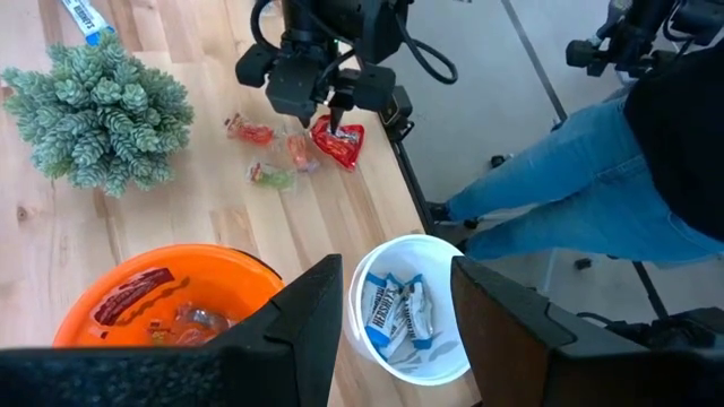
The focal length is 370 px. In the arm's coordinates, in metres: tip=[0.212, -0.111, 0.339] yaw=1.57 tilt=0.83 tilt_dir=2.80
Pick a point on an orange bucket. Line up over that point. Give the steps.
Orange bucket: pixel (212, 277)
Where the gripper would land: (268, 342)
Gap right in the picture ~ -0.066 m
Gap up in the picture ~ 0.049 m
Picture right, in the arm's axes = (cos(yaw), sin(yaw)) = (cos(1.57), sin(1.57)) = (0.001, 1.000)
Picture up, in the arm's axes = (-sin(yaw), cos(yaw)) = (-1.000, 0.001)
Move = gap right * picture right + gap up * picture up = -0.066 * (0.001, 1.000) + 0.049 * (-1.000, 0.001) = (-0.049, -0.066) m
Target = tip + move = (0.212, -0.111) + (-0.049, -0.066) = (0.163, -0.177) m
Length of the move = sqrt((-0.049)**2 + (-0.066)**2) = 0.082 m
Lined up to begin with (within 0.02 m)? 0.082 >= 0.02, so no
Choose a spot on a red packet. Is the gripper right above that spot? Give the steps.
Red packet: pixel (341, 145)
Where the gripper would land: (268, 342)
Gap right in the picture ~ 0.068 m
Gap up in the picture ~ 0.258 m
Picture right, in the arm's axes = (cos(yaw), sin(yaw)) = (cos(1.57), sin(1.57)) = (0.001, 1.000)
Picture up, in the arm's axes = (-sin(yaw), cos(yaw)) = (-1.000, 0.001)
Move = gap right * picture right + gap up * picture up = 0.068 * (0.001, 1.000) + 0.258 * (-1.000, 0.001) = (-0.258, 0.068) m
Target = tip + move = (0.212, -0.111) + (-0.258, 0.068) = (-0.046, -0.043) m
Length of the move = sqrt((-0.258)**2 + 0.068**2) = 0.267 m
Lined up (within 0.02 m)? 0.267 >= 0.02, so no
